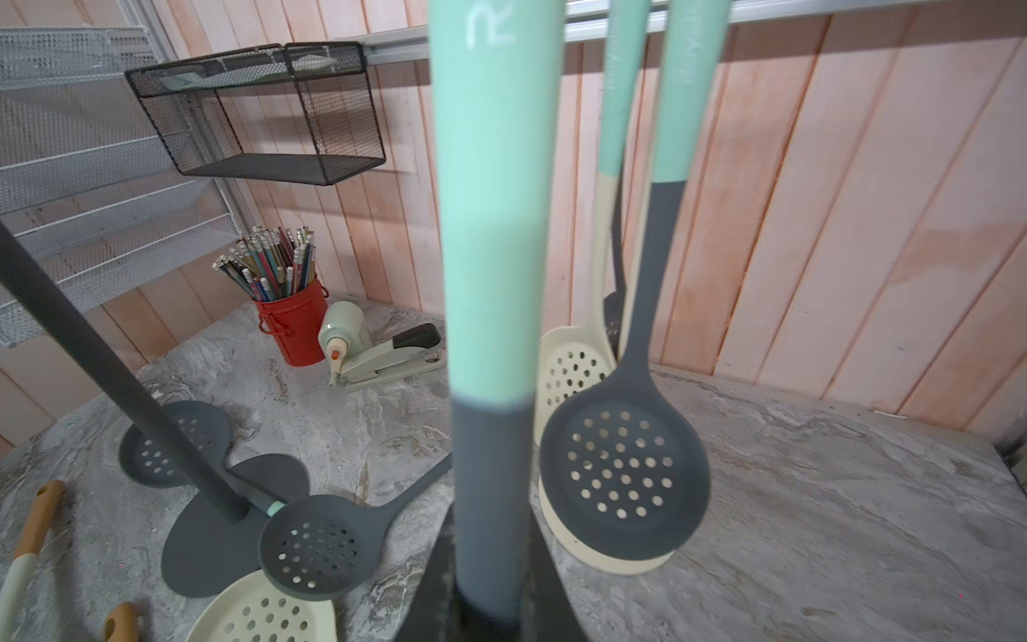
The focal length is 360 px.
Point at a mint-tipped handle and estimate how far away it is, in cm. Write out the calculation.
Position in the image: (707, 30)
Opposite edges: (659, 86), (707, 93)
Size in pixels = sqrt((707 - 659)^2 + (93 - 86)^2) = 49 px
Real size: about 1.9 cm
Depth = focal length * real size / size in pixels = 360 * 1.9 / 49 = 14.0 cm
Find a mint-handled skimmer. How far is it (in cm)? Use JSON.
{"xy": [622, 456], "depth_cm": 24.6}
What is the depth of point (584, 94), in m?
0.41
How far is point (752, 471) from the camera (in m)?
0.37
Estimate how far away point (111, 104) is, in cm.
55.0
